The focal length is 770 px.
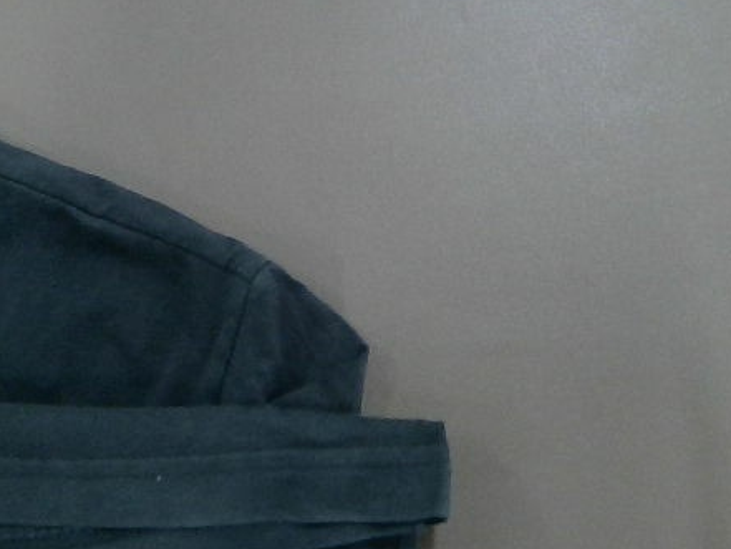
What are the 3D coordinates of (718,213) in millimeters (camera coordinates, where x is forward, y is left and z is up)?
(273, -124, 22)

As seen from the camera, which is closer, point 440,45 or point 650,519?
point 650,519

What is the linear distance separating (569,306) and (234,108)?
0.147 m

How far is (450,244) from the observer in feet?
0.919

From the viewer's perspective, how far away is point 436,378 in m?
0.273

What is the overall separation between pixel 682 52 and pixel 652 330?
0.104m

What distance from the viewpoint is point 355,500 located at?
0.843 ft

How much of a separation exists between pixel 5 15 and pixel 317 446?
0.723 feet

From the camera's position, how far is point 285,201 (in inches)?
11.38

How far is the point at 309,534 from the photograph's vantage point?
0.256 metres

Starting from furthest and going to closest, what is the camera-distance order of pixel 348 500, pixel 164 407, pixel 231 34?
pixel 231 34
pixel 164 407
pixel 348 500

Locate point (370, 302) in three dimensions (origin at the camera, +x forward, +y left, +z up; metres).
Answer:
(0.280, -0.002, -0.010)

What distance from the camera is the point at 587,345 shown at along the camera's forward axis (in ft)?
0.884

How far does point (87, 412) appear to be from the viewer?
274mm

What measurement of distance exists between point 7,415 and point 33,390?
0.50 inches

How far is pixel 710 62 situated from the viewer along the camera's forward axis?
0.282 meters

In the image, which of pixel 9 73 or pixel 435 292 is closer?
pixel 435 292

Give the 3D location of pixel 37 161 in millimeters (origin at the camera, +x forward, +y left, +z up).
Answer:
(294, 128, 44)

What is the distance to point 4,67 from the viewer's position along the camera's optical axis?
0.310m

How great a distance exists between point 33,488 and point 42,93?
154 millimetres

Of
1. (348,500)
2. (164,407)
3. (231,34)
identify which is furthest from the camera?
(231,34)

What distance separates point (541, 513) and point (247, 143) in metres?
0.171

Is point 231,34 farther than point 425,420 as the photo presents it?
Yes
